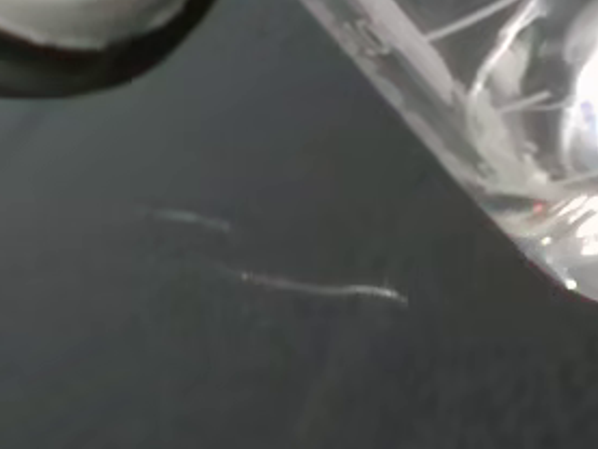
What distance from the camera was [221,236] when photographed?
33.7 centimetres

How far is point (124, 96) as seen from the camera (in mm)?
464

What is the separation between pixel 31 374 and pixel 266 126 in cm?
9.5

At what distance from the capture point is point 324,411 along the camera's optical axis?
0.833ft

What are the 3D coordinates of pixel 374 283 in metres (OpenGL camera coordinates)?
(0.016, -0.013, -0.278)

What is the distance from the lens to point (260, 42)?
0.432m

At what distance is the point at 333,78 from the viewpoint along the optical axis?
375 mm

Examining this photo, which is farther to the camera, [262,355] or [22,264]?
[22,264]

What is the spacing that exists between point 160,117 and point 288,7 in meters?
0.059

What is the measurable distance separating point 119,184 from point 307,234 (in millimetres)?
106

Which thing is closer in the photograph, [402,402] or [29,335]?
[402,402]

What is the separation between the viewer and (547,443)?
0.697 ft

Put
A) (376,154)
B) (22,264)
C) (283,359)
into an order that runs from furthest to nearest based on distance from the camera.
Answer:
(22,264) > (376,154) > (283,359)

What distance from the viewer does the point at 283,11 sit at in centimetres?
44.3

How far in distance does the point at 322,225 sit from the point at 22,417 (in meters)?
0.083

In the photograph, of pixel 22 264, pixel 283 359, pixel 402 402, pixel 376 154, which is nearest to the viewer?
pixel 402 402

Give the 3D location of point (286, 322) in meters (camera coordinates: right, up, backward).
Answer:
(-0.003, -0.021, -0.286)

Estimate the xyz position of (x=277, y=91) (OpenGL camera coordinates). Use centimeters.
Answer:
(-0.6, 3.9, -39.1)

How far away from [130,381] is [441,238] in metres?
0.080

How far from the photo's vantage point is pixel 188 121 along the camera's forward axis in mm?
412

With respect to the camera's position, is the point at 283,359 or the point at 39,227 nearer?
the point at 283,359

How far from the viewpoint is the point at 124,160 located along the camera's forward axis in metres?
0.416
